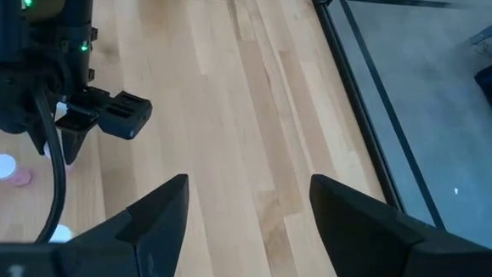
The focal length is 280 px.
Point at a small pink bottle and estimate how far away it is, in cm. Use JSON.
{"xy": [3, 170], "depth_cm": 28.7}
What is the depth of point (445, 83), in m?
2.283
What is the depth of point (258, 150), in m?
0.509
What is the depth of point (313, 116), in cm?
57.4
